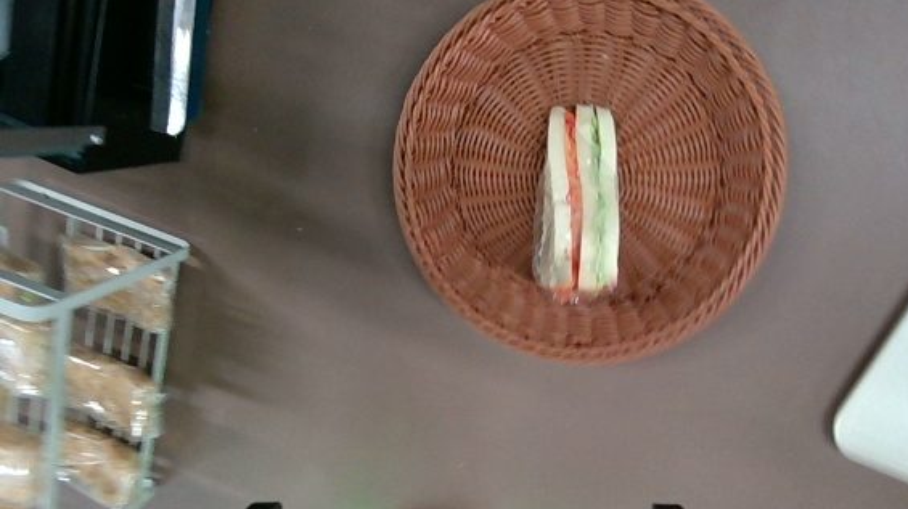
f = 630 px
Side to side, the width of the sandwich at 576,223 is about 2.2 inches.
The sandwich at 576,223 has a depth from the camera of 17.2 inches.
